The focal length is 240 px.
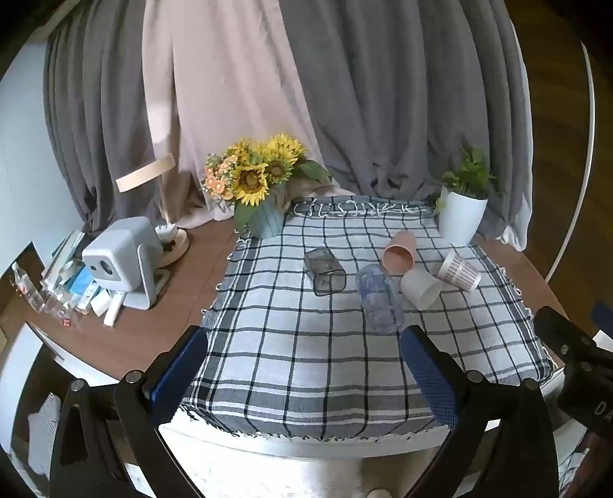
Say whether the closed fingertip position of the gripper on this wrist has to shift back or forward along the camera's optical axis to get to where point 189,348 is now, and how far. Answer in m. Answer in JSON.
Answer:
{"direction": "back", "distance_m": 0.043}

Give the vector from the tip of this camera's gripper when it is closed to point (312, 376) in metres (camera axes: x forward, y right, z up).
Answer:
(0.204, 0.014, -0.145)

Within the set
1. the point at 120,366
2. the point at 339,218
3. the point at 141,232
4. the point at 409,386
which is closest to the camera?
the point at 409,386

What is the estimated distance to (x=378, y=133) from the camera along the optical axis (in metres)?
0.571

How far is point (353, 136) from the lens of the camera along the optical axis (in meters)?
0.577

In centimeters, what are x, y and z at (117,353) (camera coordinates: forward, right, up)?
(36.5, -41.0, -20.3)

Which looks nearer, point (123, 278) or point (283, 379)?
point (283, 379)

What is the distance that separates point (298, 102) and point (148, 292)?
0.649m

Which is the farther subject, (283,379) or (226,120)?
(226,120)

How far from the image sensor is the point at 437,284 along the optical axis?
39.2 cm

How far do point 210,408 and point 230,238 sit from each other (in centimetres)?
49.8

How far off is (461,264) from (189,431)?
64.2 cm

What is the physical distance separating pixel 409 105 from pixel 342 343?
599 mm

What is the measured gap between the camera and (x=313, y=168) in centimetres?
61.5

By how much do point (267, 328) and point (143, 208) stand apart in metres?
0.756

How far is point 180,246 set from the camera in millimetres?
622

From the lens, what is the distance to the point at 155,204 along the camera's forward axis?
77.3 centimetres

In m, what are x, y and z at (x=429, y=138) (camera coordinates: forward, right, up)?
(0.594, 0.397, 0.384)

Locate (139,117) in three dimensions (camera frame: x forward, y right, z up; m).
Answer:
(0.548, -0.566, 0.494)

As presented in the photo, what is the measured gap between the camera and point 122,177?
429 millimetres

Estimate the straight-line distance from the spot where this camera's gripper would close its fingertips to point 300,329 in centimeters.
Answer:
29.2

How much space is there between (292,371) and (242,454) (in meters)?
0.249

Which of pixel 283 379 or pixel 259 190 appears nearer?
pixel 283 379

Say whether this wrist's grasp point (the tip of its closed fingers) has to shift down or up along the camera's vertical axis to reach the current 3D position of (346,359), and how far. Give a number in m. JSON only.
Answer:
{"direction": "down", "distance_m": 0.125}

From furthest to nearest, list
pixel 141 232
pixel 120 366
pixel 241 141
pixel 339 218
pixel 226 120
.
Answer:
pixel 339 218 → pixel 226 120 → pixel 241 141 → pixel 141 232 → pixel 120 366

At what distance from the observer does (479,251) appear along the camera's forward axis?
20.83 inches

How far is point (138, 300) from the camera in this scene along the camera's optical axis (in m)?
0.467
